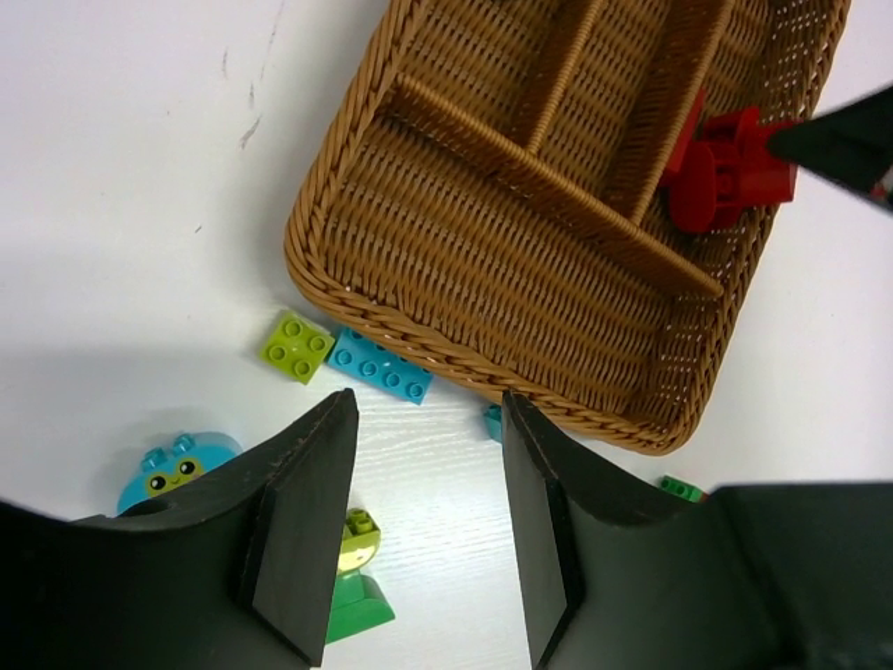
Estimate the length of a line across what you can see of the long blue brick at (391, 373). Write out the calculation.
Physical span ≈ 6.1 cm
Opposite edges: (335, 346), (426, 391)
Span in the image = √((426 - 335)² + (391 - 346)²) = 102 px
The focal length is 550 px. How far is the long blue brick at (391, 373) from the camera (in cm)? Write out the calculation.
Distance = focal length · physical span / span in the image = 550 · 6.1 / 102 = 32.9 cm
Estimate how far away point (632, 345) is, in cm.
41.0
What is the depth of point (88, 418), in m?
0.285
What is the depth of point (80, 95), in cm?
27.5
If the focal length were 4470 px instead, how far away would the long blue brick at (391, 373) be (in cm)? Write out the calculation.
Distance = focal length · physical span / span in the image = 4470 · 6.1 / 102 = 267.3 cm
